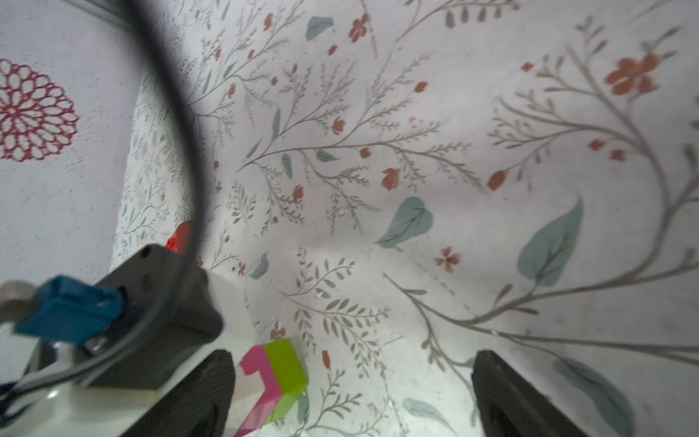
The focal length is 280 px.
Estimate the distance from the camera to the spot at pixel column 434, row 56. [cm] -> About 14.0 centimetres.
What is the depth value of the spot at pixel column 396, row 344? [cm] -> About 13.8 centimetres.
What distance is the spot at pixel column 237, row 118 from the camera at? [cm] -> About 27.7 centimetres.
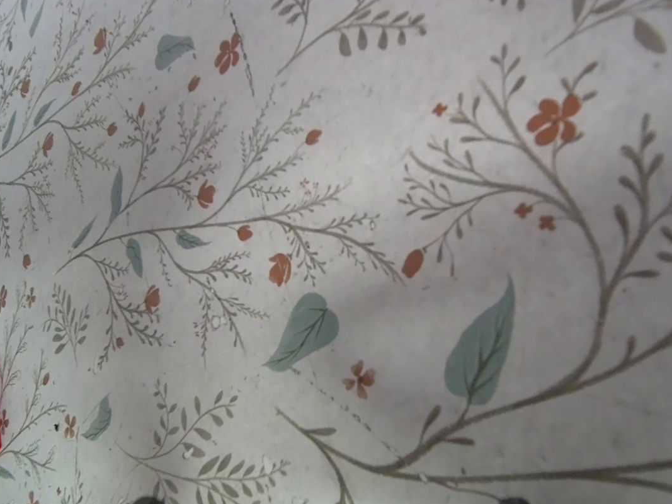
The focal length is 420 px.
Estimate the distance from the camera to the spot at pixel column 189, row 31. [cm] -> About 21.7 centimetres.
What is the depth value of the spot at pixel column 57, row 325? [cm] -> About 24.4 centimetres.
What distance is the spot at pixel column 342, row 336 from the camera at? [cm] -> About 13.8 centimetres.
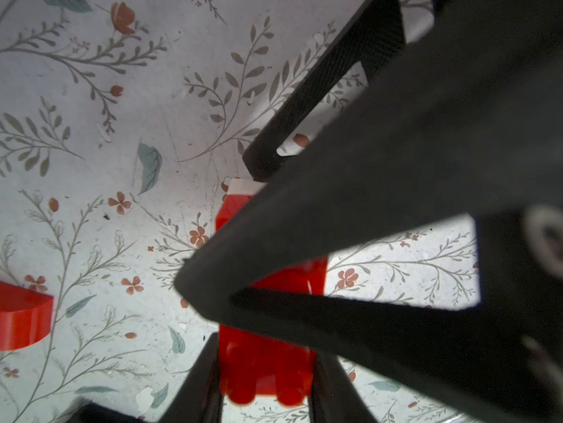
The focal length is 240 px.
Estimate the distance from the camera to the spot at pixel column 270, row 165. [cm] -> About 11.3 centimetres.
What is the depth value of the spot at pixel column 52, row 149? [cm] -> About 11.7 centimetres.
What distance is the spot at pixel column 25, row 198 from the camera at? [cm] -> About 12.5 centimetres.
